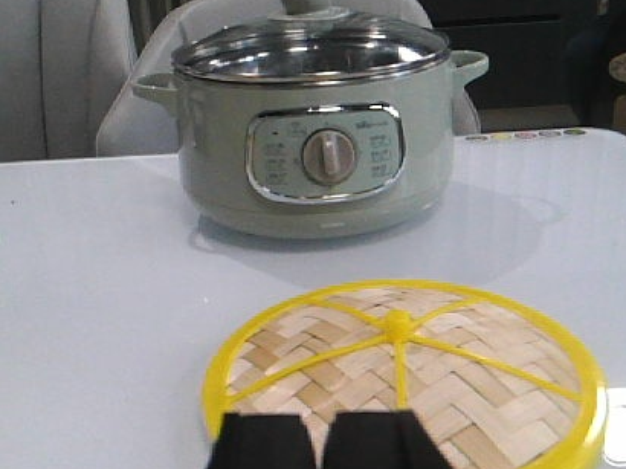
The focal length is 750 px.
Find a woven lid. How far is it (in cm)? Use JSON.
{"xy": [504, 388], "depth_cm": 38.1}
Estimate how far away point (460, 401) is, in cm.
37.1
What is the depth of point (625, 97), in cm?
162.3
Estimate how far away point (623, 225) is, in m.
0.63
